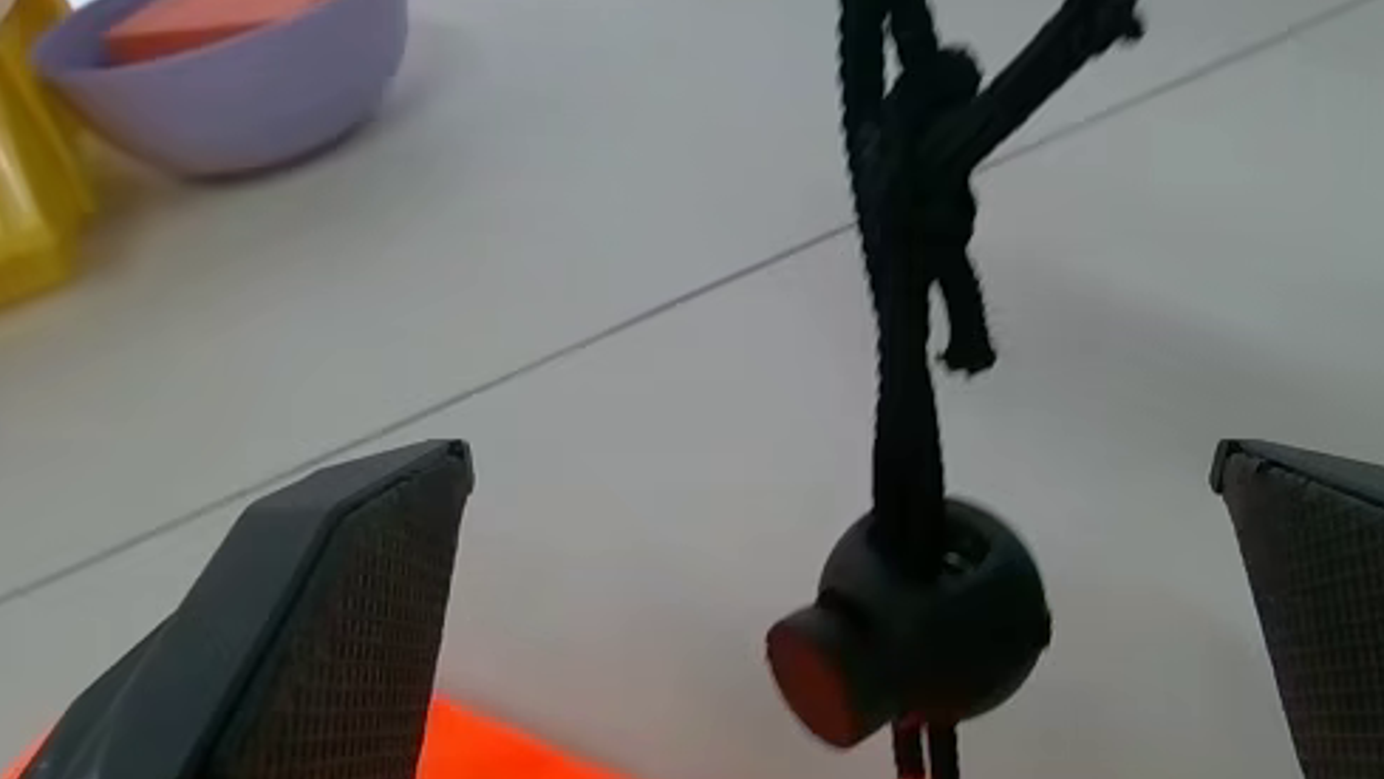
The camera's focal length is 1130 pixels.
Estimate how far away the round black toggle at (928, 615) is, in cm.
10.8
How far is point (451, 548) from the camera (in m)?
0.097
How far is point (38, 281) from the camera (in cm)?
35.9
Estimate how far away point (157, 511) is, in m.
0.257
